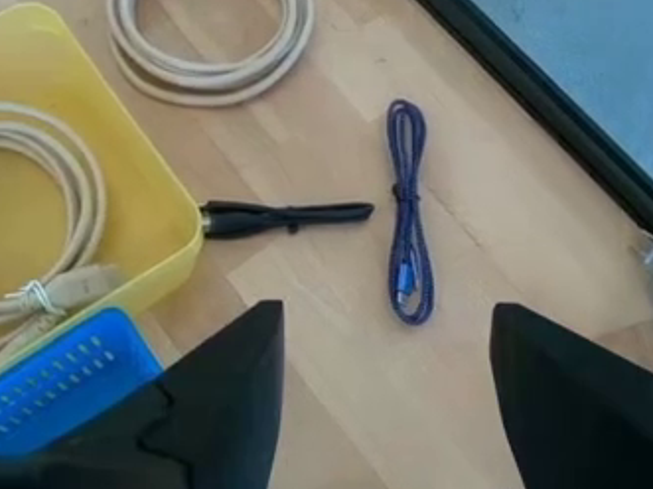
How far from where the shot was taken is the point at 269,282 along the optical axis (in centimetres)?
39.5

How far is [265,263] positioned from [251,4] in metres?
0.200

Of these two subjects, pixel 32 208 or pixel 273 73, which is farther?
pixel 273 73

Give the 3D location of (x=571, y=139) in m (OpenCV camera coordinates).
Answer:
(0.170, -0.073, 0.439)

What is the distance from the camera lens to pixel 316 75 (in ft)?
1.472

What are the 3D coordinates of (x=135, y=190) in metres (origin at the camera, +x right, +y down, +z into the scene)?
(-0.120, -0.034, 0.402)

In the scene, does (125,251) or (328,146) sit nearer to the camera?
(125,251)

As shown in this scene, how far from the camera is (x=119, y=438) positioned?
0.204 feet

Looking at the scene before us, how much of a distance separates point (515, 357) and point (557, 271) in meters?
0.341

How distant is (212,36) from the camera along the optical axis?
453 mm

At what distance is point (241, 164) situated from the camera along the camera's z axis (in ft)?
1.379

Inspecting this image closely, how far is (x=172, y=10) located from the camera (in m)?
0.457

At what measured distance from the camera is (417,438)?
1.218 feet

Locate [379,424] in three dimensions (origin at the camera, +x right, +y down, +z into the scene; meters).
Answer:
(0.031, 0.103, 0.372)

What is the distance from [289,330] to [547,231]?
183 millimetres

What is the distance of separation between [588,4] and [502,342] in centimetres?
172.8

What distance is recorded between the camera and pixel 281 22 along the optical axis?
0.463m

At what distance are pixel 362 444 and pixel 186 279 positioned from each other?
0.142 meters

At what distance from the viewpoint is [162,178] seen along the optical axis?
1.180 ft

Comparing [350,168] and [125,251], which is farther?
[350,168]

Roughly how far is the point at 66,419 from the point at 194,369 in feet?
1.014
